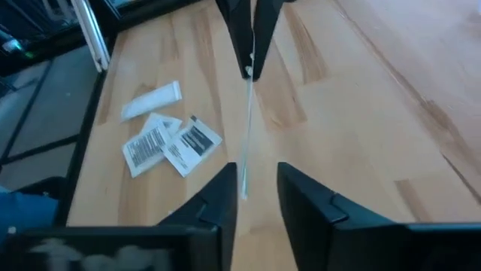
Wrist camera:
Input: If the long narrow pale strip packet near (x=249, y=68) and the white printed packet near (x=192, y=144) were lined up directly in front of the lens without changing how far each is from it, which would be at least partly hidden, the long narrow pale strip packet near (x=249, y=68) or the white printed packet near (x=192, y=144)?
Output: the white printed packet
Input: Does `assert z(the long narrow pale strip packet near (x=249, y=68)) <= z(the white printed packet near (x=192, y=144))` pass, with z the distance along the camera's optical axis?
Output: yes
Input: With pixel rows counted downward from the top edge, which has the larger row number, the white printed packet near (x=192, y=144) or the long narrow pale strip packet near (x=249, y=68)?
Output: the white printed packet
